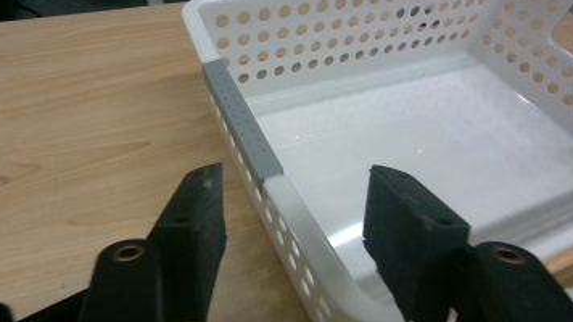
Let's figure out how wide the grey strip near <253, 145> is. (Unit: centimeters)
1.2 cm
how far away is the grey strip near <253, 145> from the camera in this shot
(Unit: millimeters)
146 mm
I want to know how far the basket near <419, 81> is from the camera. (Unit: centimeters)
31.3 cm
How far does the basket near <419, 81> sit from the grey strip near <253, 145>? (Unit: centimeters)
23.4 cm
